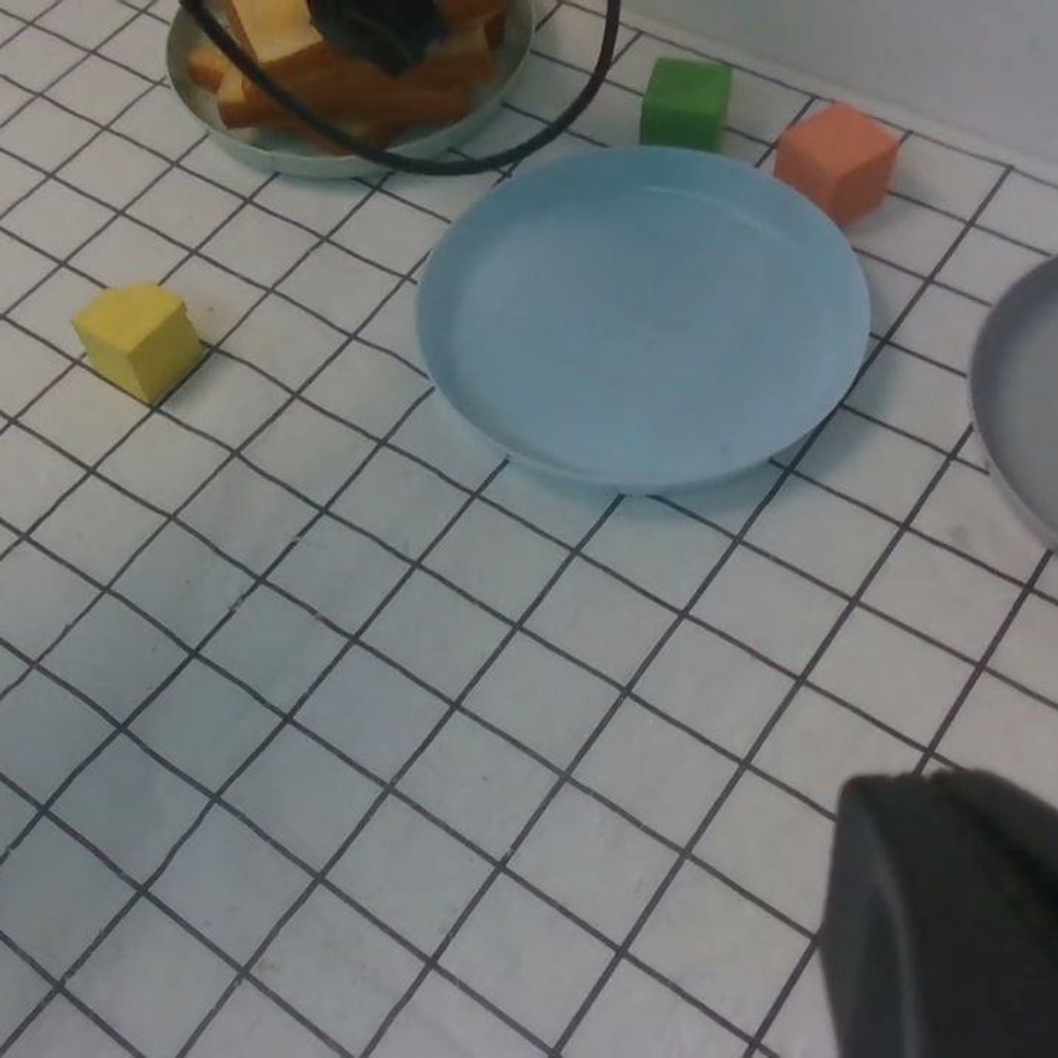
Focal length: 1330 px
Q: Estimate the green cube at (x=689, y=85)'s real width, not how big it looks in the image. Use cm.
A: 3.7
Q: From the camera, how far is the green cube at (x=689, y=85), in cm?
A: 61.1
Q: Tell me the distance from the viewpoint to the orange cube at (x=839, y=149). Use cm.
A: 57.8
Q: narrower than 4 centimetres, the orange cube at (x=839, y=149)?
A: no
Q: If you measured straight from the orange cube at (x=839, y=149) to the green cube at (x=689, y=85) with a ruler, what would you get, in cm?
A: 7.7
